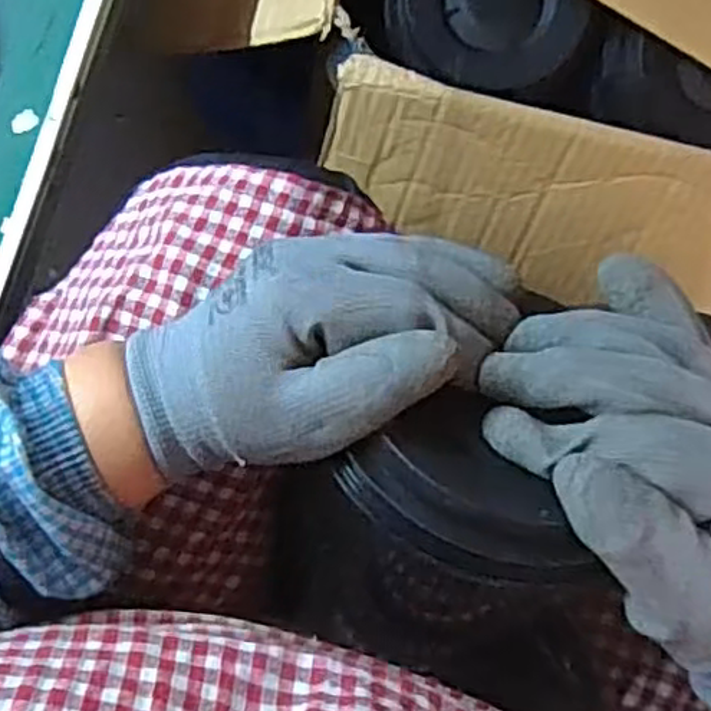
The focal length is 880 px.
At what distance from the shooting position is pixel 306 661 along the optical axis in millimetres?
286

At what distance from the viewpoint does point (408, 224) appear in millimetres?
581

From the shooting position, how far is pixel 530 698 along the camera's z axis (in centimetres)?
36.5

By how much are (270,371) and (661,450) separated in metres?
0.122

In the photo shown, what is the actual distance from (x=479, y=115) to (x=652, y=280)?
220 mm

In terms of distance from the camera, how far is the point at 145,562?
1.175 ft

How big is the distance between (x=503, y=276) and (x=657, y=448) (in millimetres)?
86

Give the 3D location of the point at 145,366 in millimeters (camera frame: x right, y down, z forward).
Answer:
(-78, 4, 313)

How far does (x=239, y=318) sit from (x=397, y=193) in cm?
29.2

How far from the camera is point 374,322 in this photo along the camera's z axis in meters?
0.294

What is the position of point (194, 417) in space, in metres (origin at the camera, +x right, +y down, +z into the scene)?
(-0.058, 0.022, 0.304)

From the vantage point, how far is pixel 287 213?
0.372 m

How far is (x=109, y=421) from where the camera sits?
0.303 metres

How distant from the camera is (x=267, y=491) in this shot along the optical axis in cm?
37.5

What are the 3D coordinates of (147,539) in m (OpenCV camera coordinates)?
(-0.089, 0.078, 0.358)

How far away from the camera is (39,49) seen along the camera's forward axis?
46.2 cm
